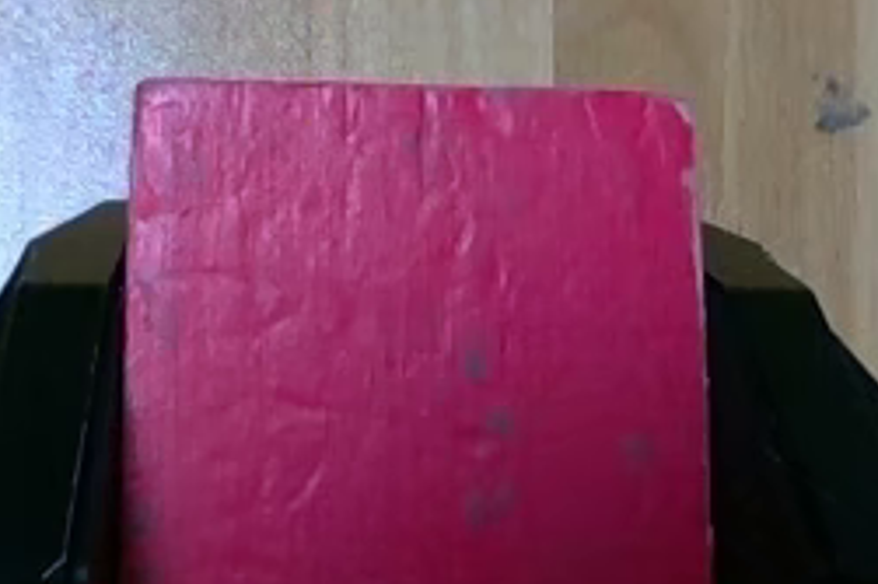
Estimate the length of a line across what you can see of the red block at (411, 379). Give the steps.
True size: about 4.2 cm
Endpoints: (127, 379), (704, 379)
Size in pixels = 704 - 127 = 577 px
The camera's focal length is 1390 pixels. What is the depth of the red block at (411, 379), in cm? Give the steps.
Distance = focal length * true size / size in pixels = 1390 * 4.2 / 577 = 10.1 cm
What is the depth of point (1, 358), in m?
0.10
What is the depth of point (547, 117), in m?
0.11
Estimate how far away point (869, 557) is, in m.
0.09
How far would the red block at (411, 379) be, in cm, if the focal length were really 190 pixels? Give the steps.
Distance = focal length * true size / size in pixels = 190 * 4.2 / 577 = 1.4 cm
